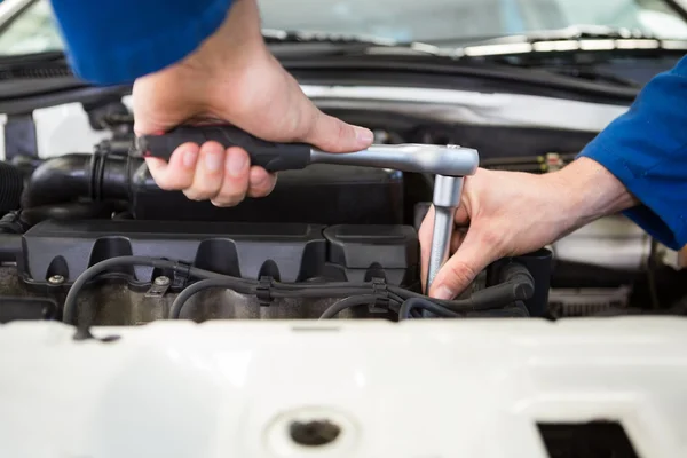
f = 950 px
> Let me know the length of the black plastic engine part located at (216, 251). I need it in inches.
13.4
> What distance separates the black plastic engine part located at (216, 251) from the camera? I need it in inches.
30.8
